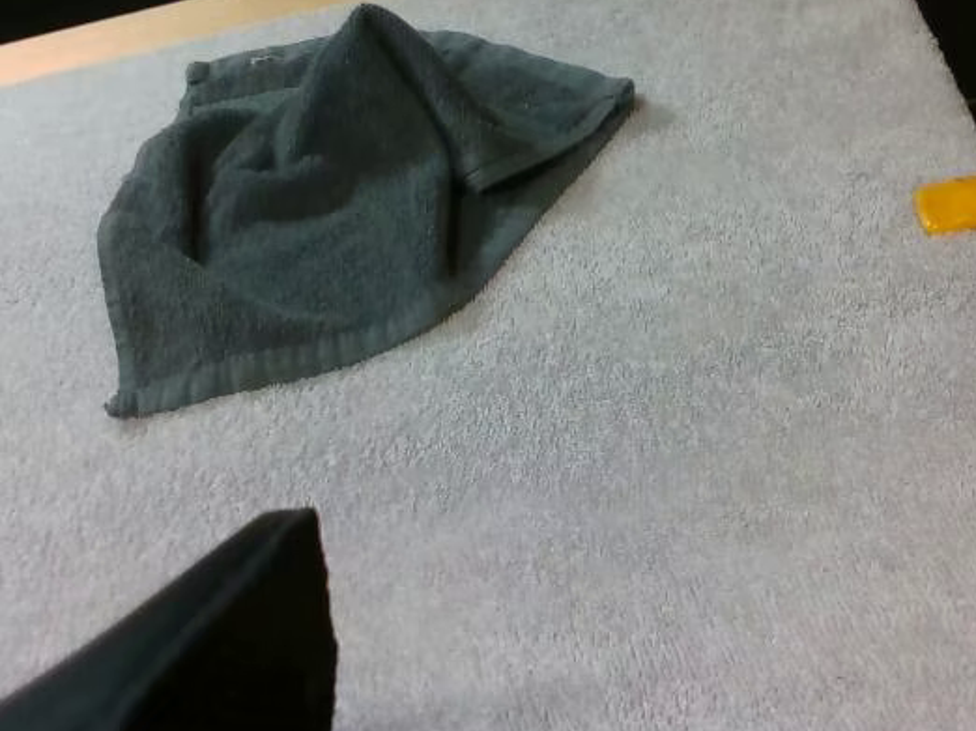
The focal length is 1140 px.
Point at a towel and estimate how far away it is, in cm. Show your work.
Pixel: (339, 186)
Endpoints: (101, 271), (630, 91)
Size in the image = √((630 − 101)² + (271 − 91)²) = 559 px
Actual size ≈ 25.7 cm
Distance from the camera = focal length × actual size ÷ size in the image = 1140 × 25.7 ÷ 559 = 52.4 cm
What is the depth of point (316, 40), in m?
0.647
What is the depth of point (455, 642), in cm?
37.5
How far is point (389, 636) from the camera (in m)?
0.382
